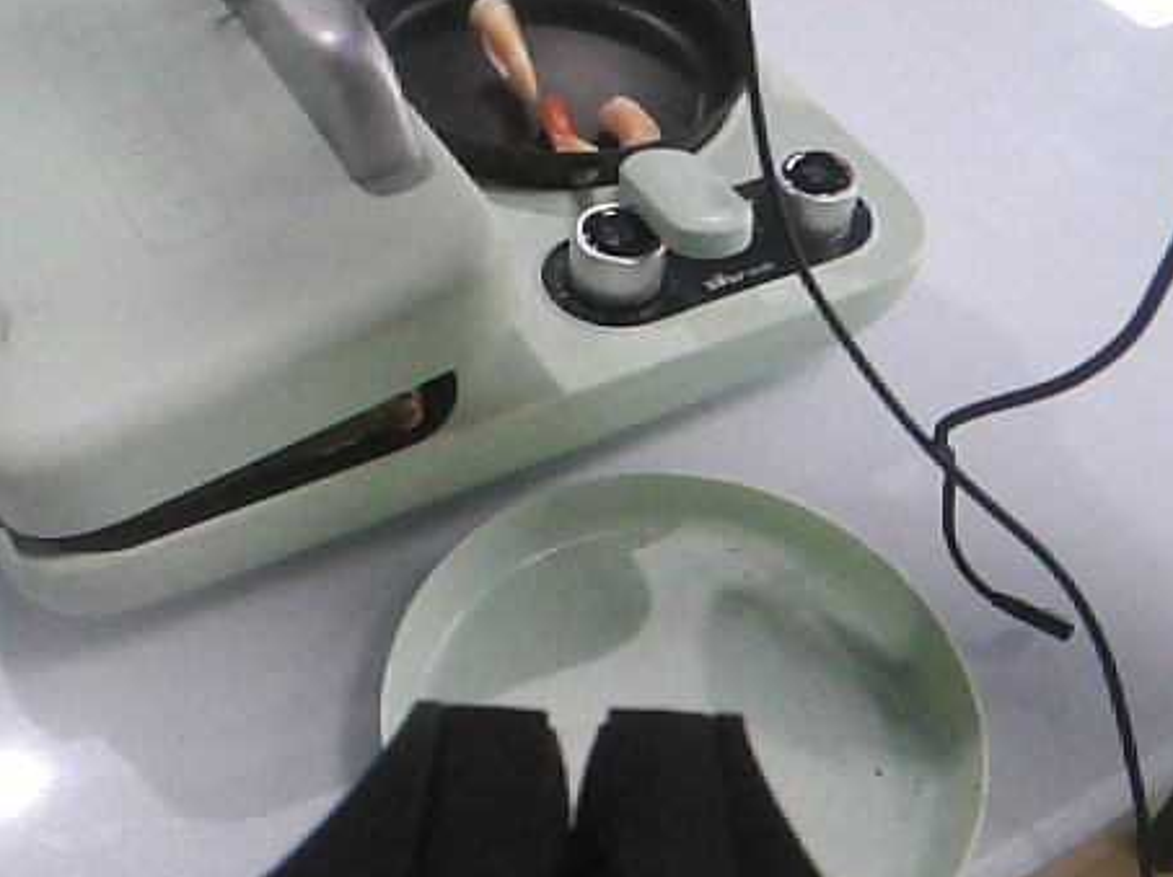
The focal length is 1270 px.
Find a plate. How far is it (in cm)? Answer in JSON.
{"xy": [684, 593], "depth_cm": 43.6}
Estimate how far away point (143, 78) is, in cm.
41.3
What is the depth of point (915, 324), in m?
0.54
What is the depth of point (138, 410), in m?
0.34
